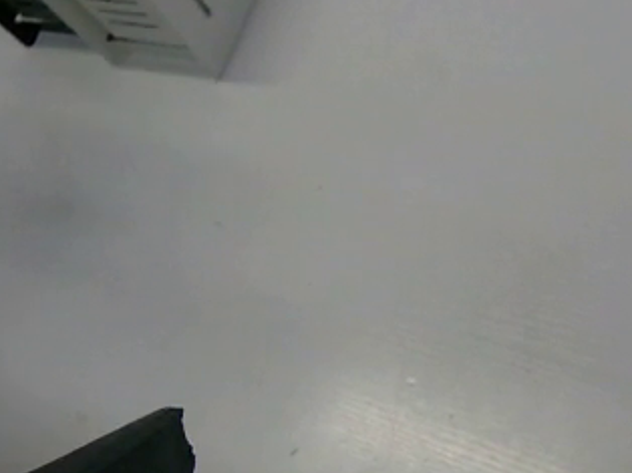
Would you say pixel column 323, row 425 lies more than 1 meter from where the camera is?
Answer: no
